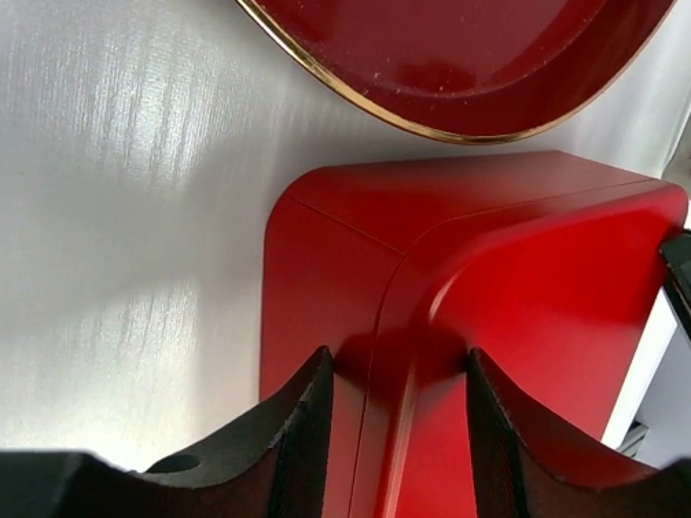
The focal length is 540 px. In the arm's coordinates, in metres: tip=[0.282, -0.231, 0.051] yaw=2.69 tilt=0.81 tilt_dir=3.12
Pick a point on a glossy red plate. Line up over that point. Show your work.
Glossy red plate: pixel (460, 51)
Spot straight below the gripper: (397, 360)
Offset right in the image ≈ 0.071 m
Offset up in the image ≈ 0.068 m
Image right, in the arm's axes = (cos(yaw), sin(yaw)) = (cos(2.69), sin(2.69)) = (-0.900, 0.436)
Image up, in the arm's axes = (-sin(yaw), cos(yaw)) = (-0.436, -0.900)
Move = offset right × image right + offset up × image up = 0.071 × (-0.900, 0.436) + 0.068 × (-0.436, -0.900) = (-0.094, -0.030) m
Target = tip + move = (0.282, -0.231) + (-0.094, -0.030) = (0.188, -0.261) m
Length of the move = √((-0.094)² + (-0.030)²) = 0.099 m
Lined up to begin with (within 0.02 m)? 0.099 ≥ 0.02, so no
